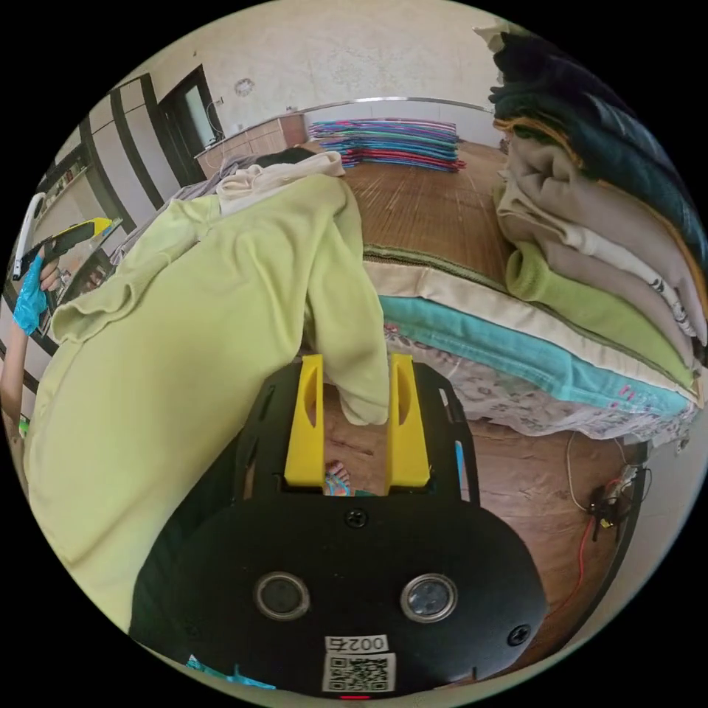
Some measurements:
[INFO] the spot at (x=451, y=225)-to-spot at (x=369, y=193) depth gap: 2.5 inches
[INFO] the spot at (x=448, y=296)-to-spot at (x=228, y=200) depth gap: 5.8 inches
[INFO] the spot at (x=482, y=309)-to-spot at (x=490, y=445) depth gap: 16.0 inches
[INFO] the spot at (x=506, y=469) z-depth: 20.4 inches
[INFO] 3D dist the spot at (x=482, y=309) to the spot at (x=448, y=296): 1.3 inches
